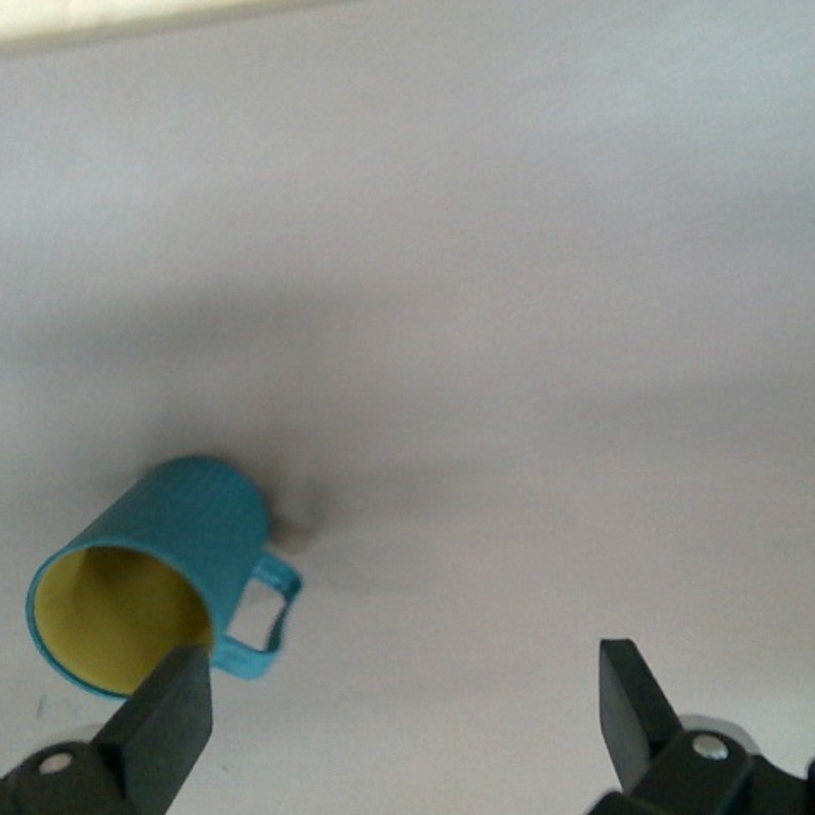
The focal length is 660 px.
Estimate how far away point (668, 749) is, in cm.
10.7
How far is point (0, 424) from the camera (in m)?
0.351
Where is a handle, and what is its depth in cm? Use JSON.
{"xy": [238, 658], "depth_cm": 30.5}
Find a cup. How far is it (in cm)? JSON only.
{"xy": [151, 580], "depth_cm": 31.2}
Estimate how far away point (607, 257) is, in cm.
32.2
